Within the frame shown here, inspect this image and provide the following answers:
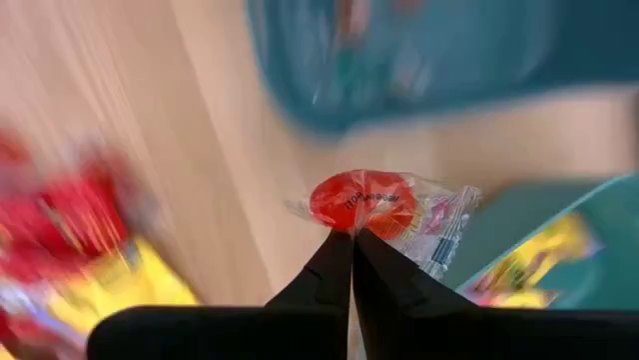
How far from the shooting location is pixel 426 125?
23.0 cm

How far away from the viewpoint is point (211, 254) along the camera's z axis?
0.763 ft

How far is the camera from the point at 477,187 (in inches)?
9.45

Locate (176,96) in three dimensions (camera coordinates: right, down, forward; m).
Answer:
(-0.096, -0.057, 0.215)

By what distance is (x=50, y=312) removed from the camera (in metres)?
0.199

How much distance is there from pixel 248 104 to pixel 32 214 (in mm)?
154

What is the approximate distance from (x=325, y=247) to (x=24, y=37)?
0.247 meters

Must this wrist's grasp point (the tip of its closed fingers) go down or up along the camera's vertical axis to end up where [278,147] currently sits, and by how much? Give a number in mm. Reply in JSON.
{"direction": "up", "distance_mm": 42}

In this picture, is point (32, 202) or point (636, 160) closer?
point (32, 202)

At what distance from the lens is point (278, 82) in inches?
8.27

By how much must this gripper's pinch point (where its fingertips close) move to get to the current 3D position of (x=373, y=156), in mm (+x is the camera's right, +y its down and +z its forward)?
(28, -36, 121)

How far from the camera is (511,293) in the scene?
23.1 cm

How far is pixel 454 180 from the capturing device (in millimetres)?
238

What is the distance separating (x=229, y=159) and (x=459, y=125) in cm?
16.6

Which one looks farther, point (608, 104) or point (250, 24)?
point (608, 104)

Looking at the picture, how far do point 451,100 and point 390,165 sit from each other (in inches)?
2.39

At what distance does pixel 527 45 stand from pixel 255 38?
7.20 inches

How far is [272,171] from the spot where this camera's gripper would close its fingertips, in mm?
129

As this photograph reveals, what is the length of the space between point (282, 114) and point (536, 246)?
20.4 centimetres

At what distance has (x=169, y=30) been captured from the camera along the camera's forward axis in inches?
8.21

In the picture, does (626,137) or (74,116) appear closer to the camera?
(74,116)

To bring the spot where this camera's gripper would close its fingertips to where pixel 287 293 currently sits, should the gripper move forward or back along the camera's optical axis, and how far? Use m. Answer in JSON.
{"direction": "back", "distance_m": 0.046}

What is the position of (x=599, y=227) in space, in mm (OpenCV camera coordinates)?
(200, 33, 228)

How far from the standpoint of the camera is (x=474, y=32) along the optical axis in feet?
0.716

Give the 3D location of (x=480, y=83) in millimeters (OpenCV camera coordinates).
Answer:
(112, -68, 222)
